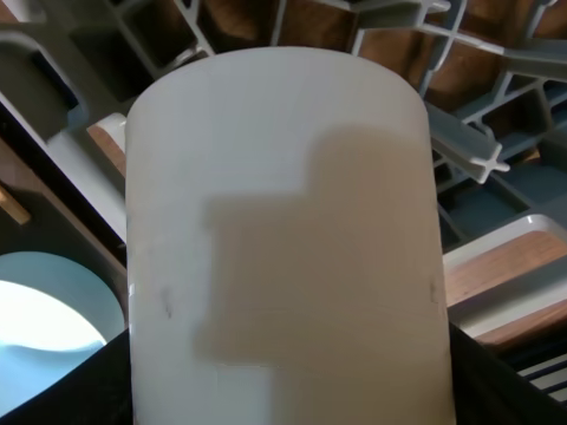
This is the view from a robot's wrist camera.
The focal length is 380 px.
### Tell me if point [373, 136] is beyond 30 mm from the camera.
Yes.

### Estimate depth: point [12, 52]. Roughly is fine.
109 mm.

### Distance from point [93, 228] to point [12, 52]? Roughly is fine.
132 mm.

